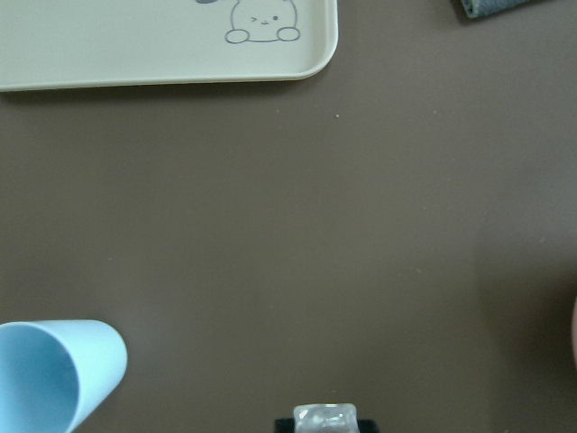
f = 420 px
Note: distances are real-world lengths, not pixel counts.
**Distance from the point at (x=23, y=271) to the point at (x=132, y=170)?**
around 11.6cm

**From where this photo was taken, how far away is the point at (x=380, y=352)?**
around 30.5cm

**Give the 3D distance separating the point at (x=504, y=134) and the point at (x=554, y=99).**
around 4.8cm

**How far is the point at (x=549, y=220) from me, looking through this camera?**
around 30.9cm

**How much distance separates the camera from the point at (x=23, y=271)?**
around 32.6cm

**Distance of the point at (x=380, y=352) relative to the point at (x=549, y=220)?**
around 15.9cm

